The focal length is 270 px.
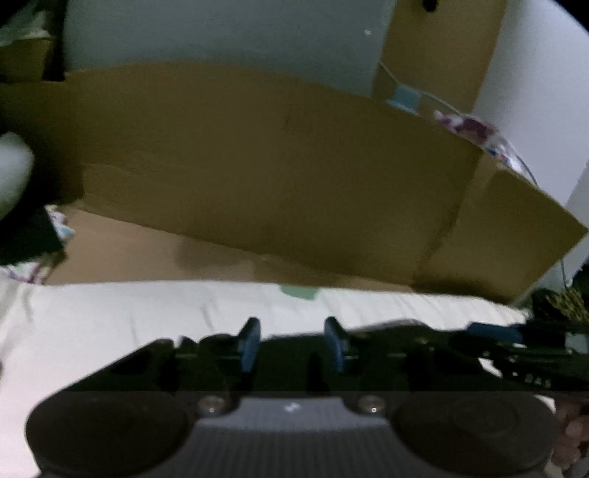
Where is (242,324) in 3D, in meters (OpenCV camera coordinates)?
(-0.046, 0.061, 0.243)

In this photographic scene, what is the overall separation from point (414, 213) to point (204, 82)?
26.7 centimetres

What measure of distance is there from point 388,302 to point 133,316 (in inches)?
10.62

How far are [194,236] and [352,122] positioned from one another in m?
0.24

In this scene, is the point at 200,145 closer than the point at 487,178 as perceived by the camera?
No

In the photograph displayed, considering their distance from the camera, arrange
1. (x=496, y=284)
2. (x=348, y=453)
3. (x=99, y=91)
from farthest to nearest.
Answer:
1. (x=496, y=284)
2. (x=99, y=91)
3. (x=348, y=453)

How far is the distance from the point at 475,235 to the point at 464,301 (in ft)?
0.31

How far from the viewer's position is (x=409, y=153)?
24.7cm

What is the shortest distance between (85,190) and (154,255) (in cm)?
15.0

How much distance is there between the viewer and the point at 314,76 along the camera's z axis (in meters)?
0.26

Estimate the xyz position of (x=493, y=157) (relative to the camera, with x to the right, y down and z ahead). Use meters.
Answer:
(0.208, -0.104, 0.211)

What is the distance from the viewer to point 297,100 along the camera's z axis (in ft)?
0.79

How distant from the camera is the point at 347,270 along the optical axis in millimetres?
349

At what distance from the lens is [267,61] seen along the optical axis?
9.74 inches

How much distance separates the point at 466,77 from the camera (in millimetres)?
387

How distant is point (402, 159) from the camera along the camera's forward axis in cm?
25.3

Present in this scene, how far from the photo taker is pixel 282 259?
34.8cm

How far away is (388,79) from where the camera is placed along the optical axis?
0.44 meters

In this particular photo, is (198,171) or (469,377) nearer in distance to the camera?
(469,377)

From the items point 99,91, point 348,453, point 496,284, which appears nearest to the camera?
point 348,453

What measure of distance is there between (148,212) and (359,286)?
29.3cm

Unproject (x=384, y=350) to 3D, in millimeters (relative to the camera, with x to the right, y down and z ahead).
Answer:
(32, 32, 88)

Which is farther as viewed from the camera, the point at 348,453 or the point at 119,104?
the point at 119,104
